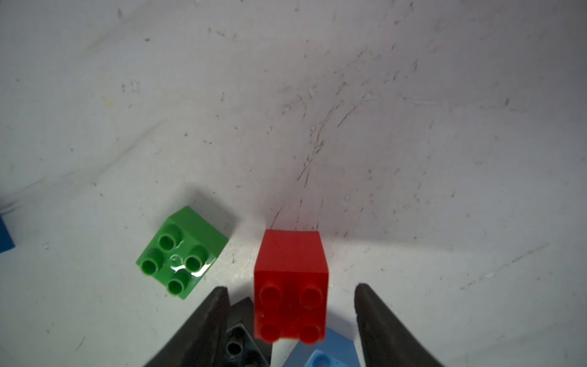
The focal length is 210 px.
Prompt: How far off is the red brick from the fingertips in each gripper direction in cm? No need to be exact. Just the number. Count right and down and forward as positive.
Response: 0, -1, 0

